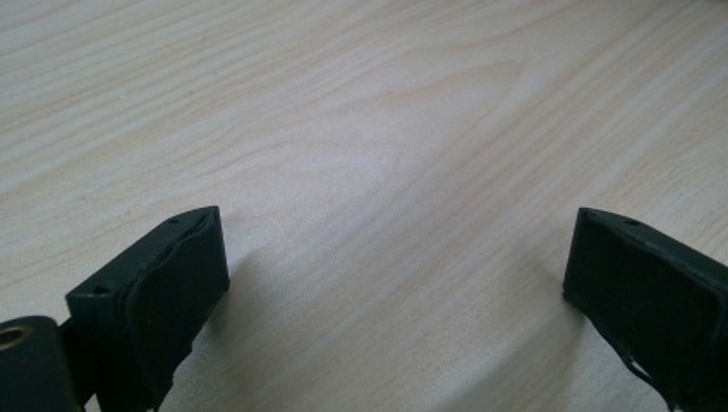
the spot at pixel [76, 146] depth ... 11.8 cm
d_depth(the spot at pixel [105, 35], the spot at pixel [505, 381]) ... 5.4 cm
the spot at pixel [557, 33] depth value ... 14.1 cm
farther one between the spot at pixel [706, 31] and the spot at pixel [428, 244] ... The spot at pixel [706, 31]
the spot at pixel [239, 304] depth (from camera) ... 9.6 cm
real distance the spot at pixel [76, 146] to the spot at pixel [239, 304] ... 7.8 cm
